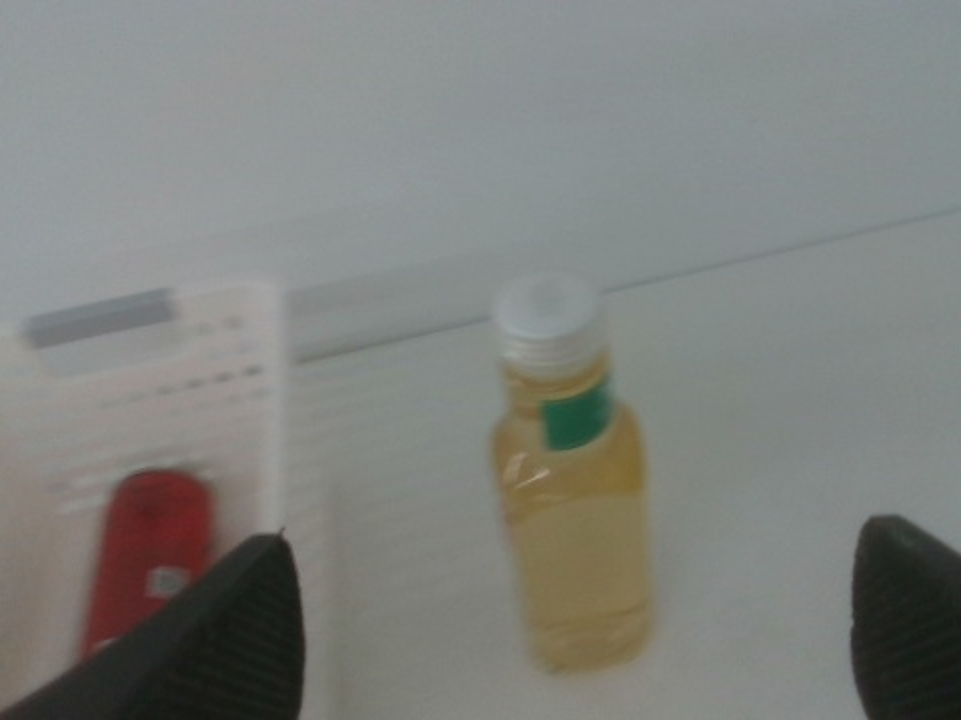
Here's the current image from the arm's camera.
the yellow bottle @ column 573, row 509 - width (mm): 58
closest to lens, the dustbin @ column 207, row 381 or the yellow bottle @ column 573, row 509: yellow bottle
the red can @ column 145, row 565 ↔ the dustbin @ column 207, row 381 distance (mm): 97
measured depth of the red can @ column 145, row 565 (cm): 44.9
